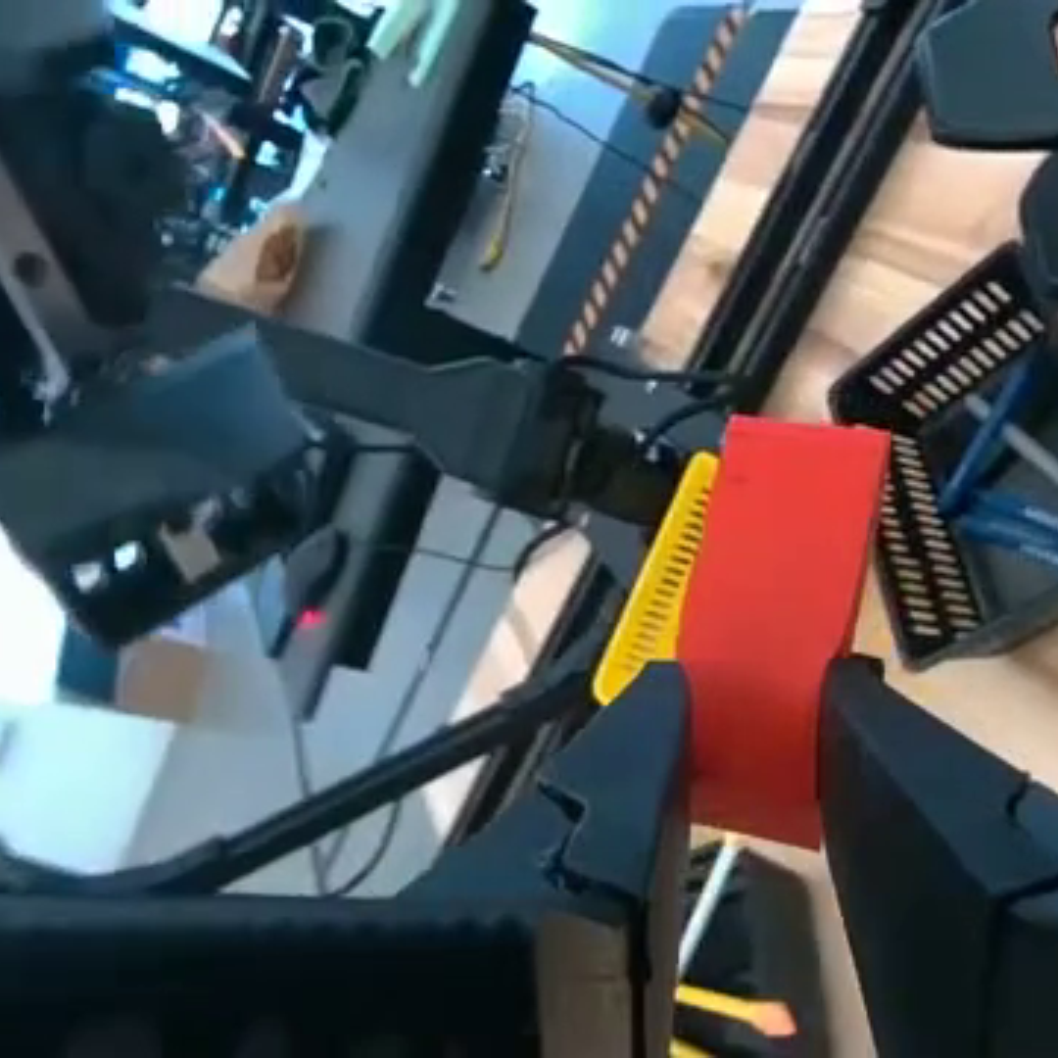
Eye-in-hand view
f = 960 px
Q1. Placing a thin print of this photo face up on a lightbox and looking down, which side would the red eraser at <774, 592> appear on: left or right?
A. left B. right
A1. B

Q2. With view-space z negative in front of the camera, would the red eraser at <774, 592> or the blue pen at <983, 445> have a z of greater magnitude? Choose the red eraser at <774, 592> or the blue pen at <983, 445>.
A. the red eraser B. the blue pen
A2. B

Q3. Would the red eraser at <774, 592> need a longer hook than the blue pen at <983, 445> to pull it in to the camera?
A. no B. yes
A3. A

Q4. Of the two upright gridlines in a rule-of-thirds overlay, which one, right or left, is more distant from the blue pen at <983, 445>?
A. left B. right
A4. A

Q5. Turned upside down by a half turn, would the image show the red eraser at <774, 592> in its right half?
A. no B. yes
A5. A

